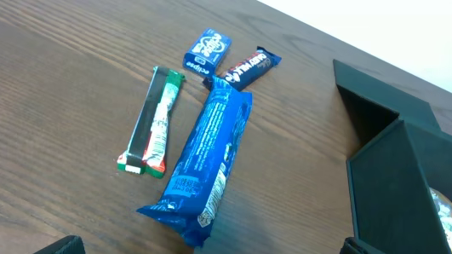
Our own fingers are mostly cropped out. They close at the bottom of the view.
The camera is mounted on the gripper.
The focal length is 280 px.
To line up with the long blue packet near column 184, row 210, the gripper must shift left.
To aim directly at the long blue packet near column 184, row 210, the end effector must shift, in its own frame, down.
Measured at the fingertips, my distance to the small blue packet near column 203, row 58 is 27.4cm.
